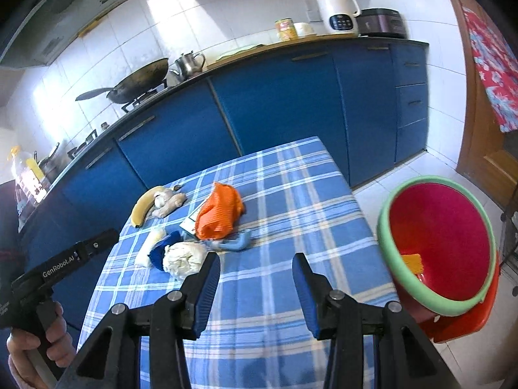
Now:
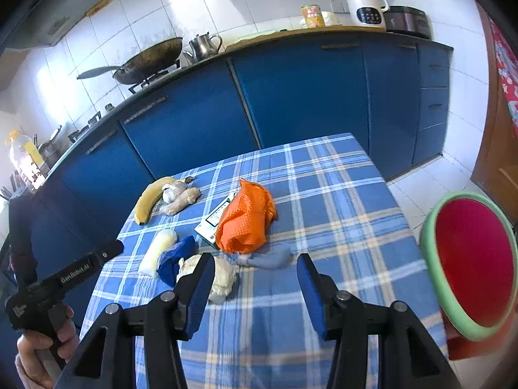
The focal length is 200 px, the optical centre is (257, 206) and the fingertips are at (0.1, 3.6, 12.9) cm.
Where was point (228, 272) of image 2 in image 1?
[202, 252]
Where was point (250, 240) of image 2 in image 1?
[219, 227]
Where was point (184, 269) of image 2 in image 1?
[169, 253]
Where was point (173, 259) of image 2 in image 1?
[161, 247]
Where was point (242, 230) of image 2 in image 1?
[212, 219]
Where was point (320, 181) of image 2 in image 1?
[283, 180]
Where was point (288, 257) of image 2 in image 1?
[251, 240]
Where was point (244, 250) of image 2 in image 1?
[216, 237]
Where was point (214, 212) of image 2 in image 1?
[196, 210]
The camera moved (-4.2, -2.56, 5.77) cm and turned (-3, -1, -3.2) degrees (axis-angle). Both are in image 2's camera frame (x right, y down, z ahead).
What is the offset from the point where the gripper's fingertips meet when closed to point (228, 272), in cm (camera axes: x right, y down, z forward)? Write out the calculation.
Same point in image 1: (202, 252)
Lens distortion: small
Corrected for the turn = (202, 252) rotated by (3, 1, 3.2) degrees = (204, 238)
Shift in y = 238 − 272 = -34 px
Pixels from centre = 238 − 206 = 32 px
Depth = (focal length × move down − pixels from centre × move ahead) ÷ shift = (200 × (-2.56) − 32 × 5.77) ÷ (-34) = (-512 − 184.64) ÷ (-34) = -696.64 ÷ (-34) = 20.5 cm
Right of the camera ≈ -3.2 cm
Down from the camera ≈ 7.1 cm
From the fingertips = (right, down, depth) − fingertips = (-3.2, 7.1, 20.5) − (0.1, 3.6, 12.9) = (-3.3, 3.5, 7.6) cm
Is that point where the fingertips would close? no
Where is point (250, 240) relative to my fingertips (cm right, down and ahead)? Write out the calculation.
Same point in image 1: (219, 227)
Lens distortion: small
Corrected for the turn = (219, 227) rotated by (3, 1, 3.2) degrees = (222, 214)
Shift in x = 222 − 250 = -28 px
Pixels from centre = 222 − 257 = -35 px
Depth = (focal length × move right − pixels from centre × move ahead) ÷ shift = (200 × (-4.2) − (-35) × 5.77) ÷ (-28) = (-840 − (-201.95)) ÷ (-28) = -638.05 ÷ (-28) = 22.8 cm
Right of the camera = (x − centre x) × depth ÷ focal length = (250 − 257) × 22.8 ÷ 200 = -0.8 cm
Down from the camera = (y − centre y) × depth ÷ focal length = (240 − 206) × 22.8 ÷ 200 = 3.9 cm
From the fingertips = (right, down, depth) − fingertips = (-0.8, 3.9, 22.8) − (0.1, 3.6, 12.9) = (-0.9, 0.3, 9.9) cm
Is that point where the fingertips would close? no
